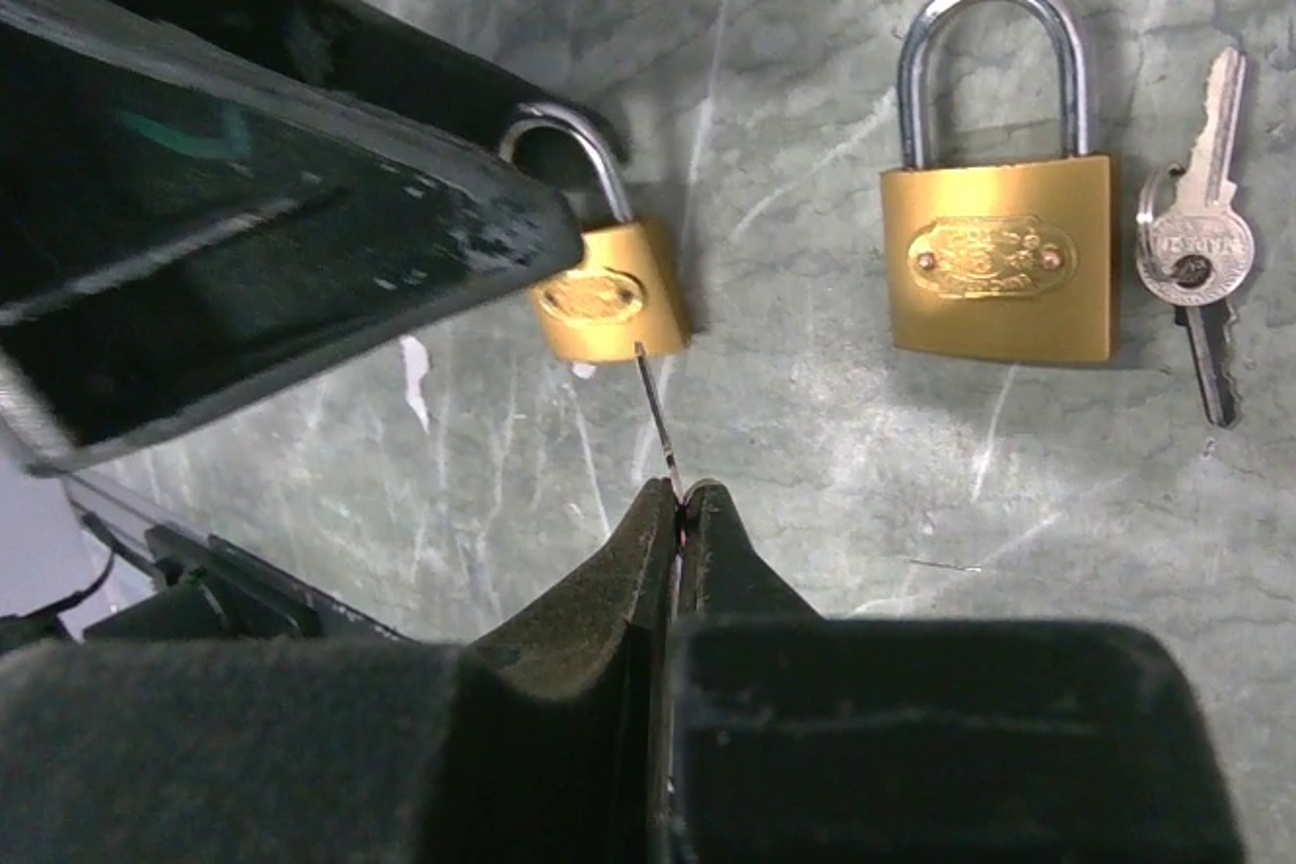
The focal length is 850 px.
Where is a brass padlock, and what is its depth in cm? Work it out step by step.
Pixel: (999, 250)
Endpoints: (885, 174), (1110, 162)
Apparent size = √((1110 − 885)² + (174 − 162)²) = 225 px
True size ≈ 3.4 cm
Distance from the camera = focal length × true size / apparent size = 850 × 3.4 / 225 = 12.8 cm
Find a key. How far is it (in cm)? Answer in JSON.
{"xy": [1193, 261], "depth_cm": 12.3}
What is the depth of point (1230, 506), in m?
0.13
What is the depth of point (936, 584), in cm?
17.5
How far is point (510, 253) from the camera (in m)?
0.13
